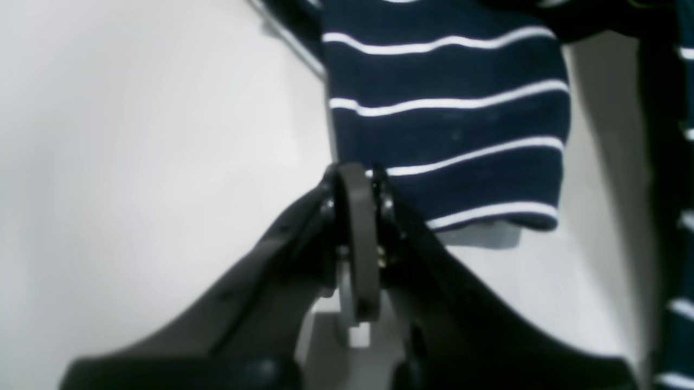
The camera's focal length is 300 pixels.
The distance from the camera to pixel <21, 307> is 5.4 inches.
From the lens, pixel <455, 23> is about 6.1 inches away.
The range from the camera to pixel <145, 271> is 5.5 inches.
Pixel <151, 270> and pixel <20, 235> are 2.8 inches apart.
